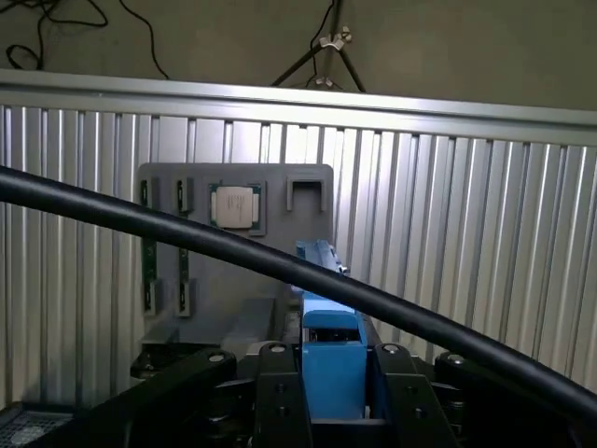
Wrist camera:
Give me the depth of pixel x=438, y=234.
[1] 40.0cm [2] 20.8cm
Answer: 1
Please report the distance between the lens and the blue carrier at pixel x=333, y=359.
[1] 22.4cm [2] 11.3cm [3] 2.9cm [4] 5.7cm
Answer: 2
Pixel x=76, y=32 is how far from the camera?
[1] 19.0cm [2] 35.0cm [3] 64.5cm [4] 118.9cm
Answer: 4
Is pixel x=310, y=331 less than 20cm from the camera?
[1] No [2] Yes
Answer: 2
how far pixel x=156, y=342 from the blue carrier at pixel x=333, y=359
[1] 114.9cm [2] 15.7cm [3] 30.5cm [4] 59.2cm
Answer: 3
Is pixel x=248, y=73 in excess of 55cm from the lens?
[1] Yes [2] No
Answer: 1
